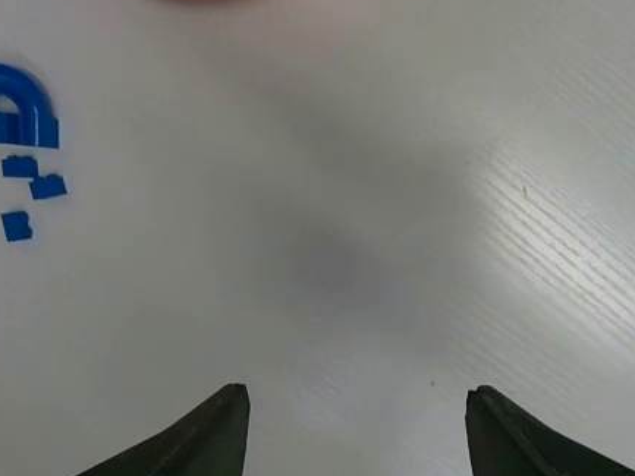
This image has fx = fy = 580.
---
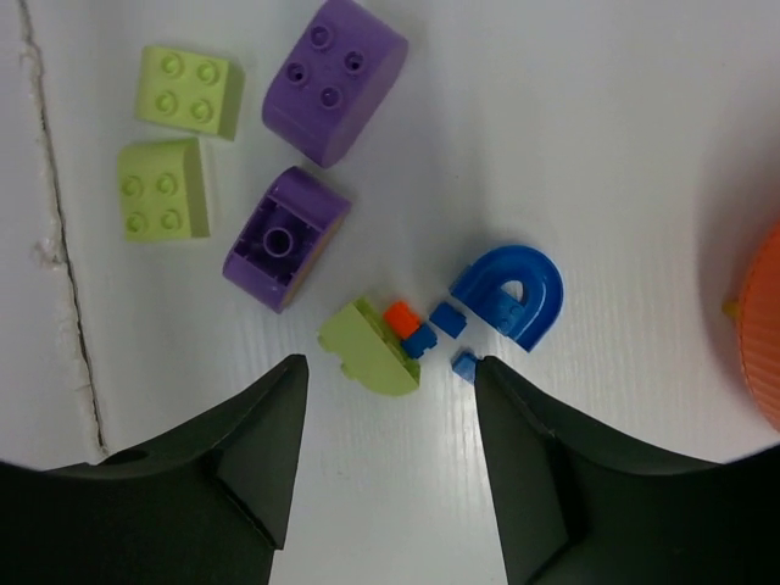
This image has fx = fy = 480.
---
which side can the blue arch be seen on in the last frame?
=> right
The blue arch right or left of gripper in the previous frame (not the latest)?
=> left
